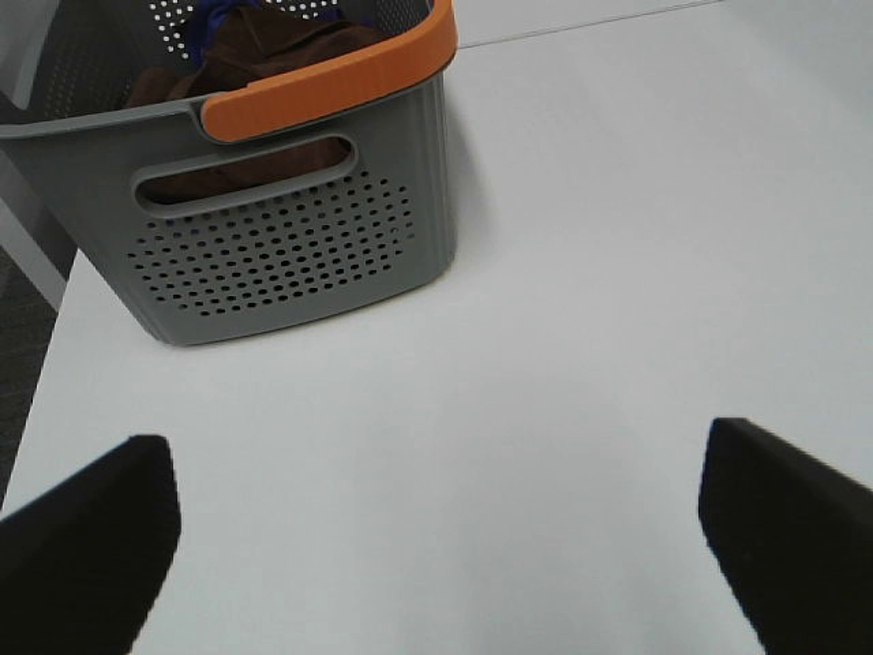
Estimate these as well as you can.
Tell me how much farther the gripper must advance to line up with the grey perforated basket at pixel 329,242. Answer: Approximately 30.5cm.
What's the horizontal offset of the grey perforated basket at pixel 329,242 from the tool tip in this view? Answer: 6.1cm to the left.
